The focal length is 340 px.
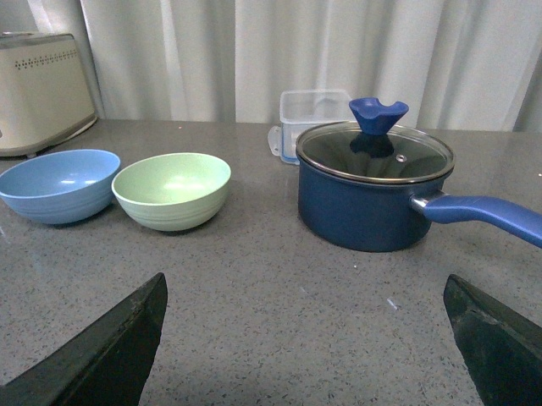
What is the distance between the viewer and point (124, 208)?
36.2 cm

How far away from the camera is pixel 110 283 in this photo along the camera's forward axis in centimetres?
32.1

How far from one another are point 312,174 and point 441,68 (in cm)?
51.4

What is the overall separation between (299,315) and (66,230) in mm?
296

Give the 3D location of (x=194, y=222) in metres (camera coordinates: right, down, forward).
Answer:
(-0.085, 0.018, 0.373)

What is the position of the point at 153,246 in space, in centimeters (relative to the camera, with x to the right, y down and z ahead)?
(-13.0, 4.4, 37.1)

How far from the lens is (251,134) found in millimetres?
695

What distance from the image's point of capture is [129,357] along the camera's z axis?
79mm

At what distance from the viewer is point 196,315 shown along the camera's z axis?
0.944 feet

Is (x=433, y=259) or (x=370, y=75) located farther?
(x=370, y=75)

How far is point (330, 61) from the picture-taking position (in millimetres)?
672

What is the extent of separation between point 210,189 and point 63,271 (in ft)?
0.629

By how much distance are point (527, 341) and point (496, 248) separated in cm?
35.6

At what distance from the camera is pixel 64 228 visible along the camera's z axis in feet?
1.314

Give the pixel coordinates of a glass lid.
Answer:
(373,165)

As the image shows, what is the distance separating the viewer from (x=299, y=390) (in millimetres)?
231

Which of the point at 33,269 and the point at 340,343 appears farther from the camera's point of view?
the point at 33,269

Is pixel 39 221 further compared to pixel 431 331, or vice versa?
pixel 39 221
